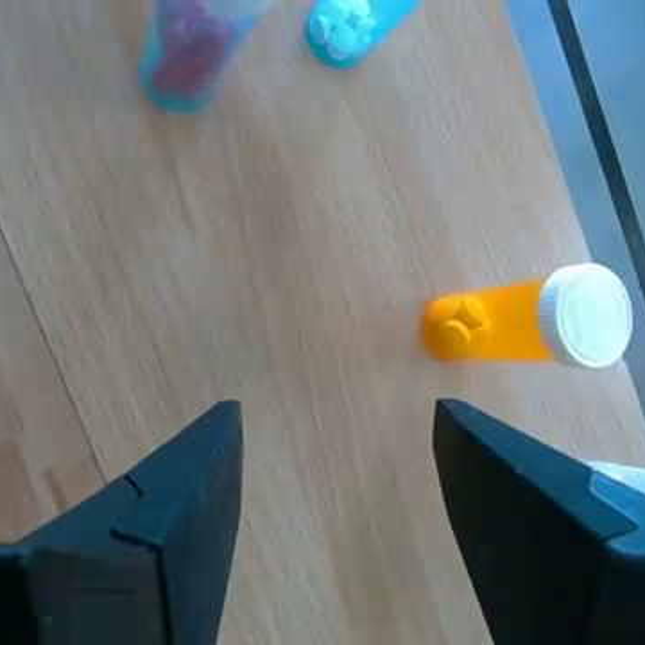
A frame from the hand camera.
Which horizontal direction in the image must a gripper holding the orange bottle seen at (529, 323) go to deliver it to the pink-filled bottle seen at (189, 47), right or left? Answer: Left
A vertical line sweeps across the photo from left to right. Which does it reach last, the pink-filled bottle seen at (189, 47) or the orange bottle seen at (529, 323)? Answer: The orange bottle
